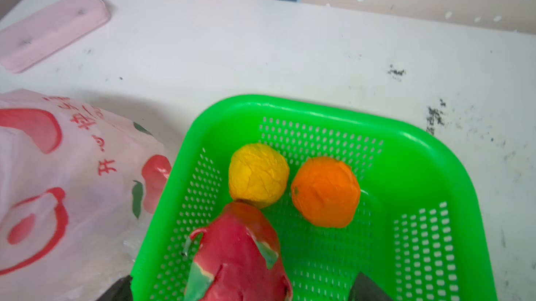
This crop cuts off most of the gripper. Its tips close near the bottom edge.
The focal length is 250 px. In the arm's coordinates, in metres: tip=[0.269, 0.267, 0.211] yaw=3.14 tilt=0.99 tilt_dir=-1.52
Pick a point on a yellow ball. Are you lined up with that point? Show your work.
Yellow ball: pixel (258, 175)
Where the gripper would land if lowered vertically: (252, 293)
Gap right in the picture ≈ 0.009 m
Gap up in the picture ≈ 0.102 m
Picture right, in the arm's axes = (cos(yaw), sin(yaw)) = (cos(3.14), sin(3.14)) = (-1.000, 0.002)
Picture up, in the arm's axes = (-sin(yaw), cos(yaw)) = (-0.002, -1.000)
Move = gap right × picture right + gap up × picture up = 0.009 × (-1.000, 0.002) + 0.102 × (-0.002, -1.000) = (-0.009, -0.102) m
Goal = tip + move = (0.269, 0.267) + (-0.009, -0.102) = (0.260, 0.165) m
Length of the move = √((-0.009)² + (-0.102)²) = 0.102 m
Lined up (within 0.02 m)? 0.102 ≥ 0.02, so no
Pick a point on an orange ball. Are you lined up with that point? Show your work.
Orange ball: pixel (324, 191)
Where the gripper would land if lowered vertically: (252, 293)
Gap right in the picture ≈ 0.073 m
Gap up in the picture ≈ 0.083 m
Picture right, in the arm's axes = (cos(yaw), sin(yaw)) = (cos(3.14), sin(3.14)) = (-1.000, 0.002)
Picture up, in the arm's axes = (-sin(yaw), cos(yaw)) = (-0.002, -1.000)
Move = gap right × picture right + gap up × picture up = 0.073 × (-1.000, 0.002) + 0.083 × (-0.002, -1.000) = (-0.073, -0.083) m
Goal = tip + move = (0.269, 0.267) + (-0.073, -0.083) = (0.196, 0.184) m
Length of the move = √((-0.073)² + (-0.083)²) = 0.111 m
Lined up (within 0.02 m)? 0.111 ≥ 0.02, so no
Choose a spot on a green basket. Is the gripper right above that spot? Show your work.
Green basket: pixel (311, 109)
Where the gripper would land if lowered vertically: (252, 293)
Gap right in the picture ≈ 0.066 m
Gap up in the picture ≈ 0.157 m
Picture right, in the arm's axes = (cos(yaw), sin(yaw)) = (cos(3.14), sin(3.14)) = (-1.000, 0.002)
Picture up, in the arm's axes = (-sin(yaw), cos(yaw)) = (-0.002, -1.000)
Move = gap right × picture right + gap up × picture up = 0.066 × (-1.000, 0.002) + 0.157 × (-0.002, -1.000) = (-0.066, -0.157) m
Goal = tip + move = (0.269, 0.267) + (-0.066, -0.157) = (0.203, 0.110) m
Length of the move = √((-0.066)² + (-0.157)²) = 0.170 m
Lined up (within 0.02 m)? 0.170 ≥ 0.02, so no
